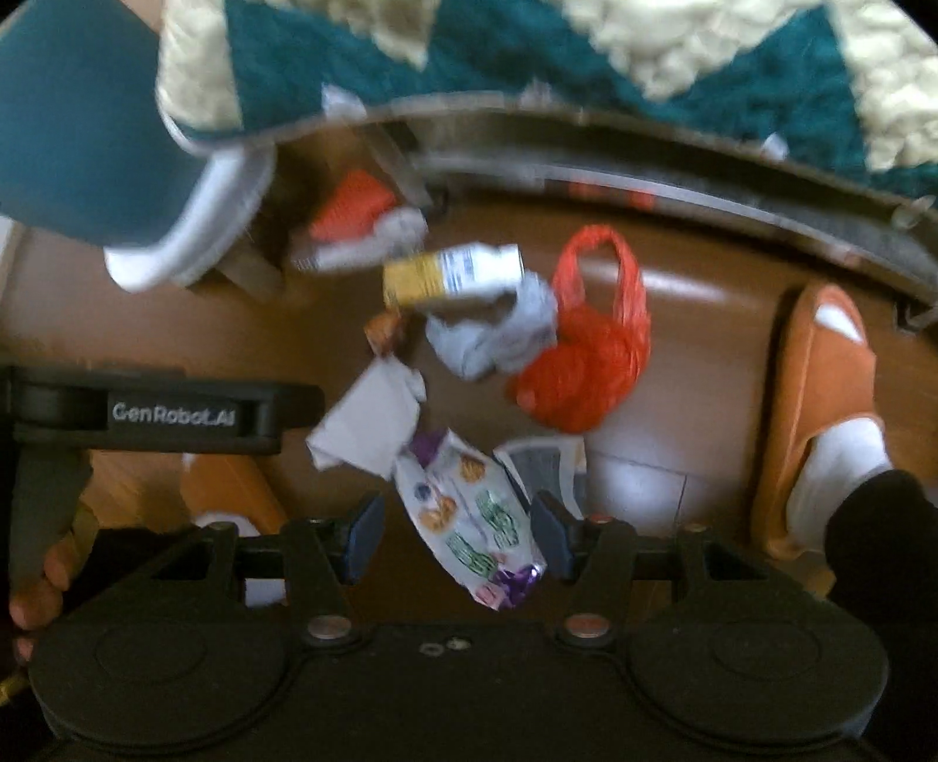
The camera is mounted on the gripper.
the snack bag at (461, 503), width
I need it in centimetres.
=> 9.7 cm.
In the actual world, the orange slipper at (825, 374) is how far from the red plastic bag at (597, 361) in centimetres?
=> 23.4 cm.
